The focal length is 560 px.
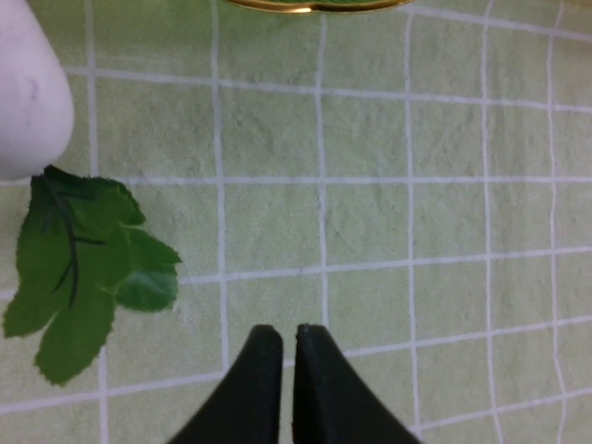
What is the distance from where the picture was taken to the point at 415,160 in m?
0.272

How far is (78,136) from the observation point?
204 mm

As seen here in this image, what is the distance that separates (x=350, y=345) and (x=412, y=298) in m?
0.041

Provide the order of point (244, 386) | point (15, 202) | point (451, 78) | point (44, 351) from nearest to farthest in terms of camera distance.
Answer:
point (244, 386) → point (44, 351) → point (15, 202) → point (451, 78)

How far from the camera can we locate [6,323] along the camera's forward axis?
160 mm

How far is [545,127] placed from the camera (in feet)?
1.023

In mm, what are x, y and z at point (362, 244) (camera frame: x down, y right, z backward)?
(10, 31, -258)

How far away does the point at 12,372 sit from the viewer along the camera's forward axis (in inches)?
7.59

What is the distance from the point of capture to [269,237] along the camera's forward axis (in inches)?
9.33

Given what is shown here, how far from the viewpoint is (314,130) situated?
247 millimetres

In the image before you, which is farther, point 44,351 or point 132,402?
point 132,402

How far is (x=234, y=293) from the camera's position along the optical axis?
23.0 centimetres

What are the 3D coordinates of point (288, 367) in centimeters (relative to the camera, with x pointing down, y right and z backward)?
(6.3, -0.3, -24.1)

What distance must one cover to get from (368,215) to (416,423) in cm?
10.4

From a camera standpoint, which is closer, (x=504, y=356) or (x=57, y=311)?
(x=57, y=311)

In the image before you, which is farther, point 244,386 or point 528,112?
point 528,112

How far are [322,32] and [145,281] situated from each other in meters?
0.133

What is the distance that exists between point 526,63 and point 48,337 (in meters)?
0.271

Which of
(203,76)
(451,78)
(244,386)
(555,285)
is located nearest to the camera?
(244,386)

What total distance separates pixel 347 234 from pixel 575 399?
175 millimetres

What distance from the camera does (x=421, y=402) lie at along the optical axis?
27.2cm

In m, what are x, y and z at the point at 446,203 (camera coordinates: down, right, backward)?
(-0.009, 0.075, -0.281)

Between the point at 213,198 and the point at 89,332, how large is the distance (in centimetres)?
9.1
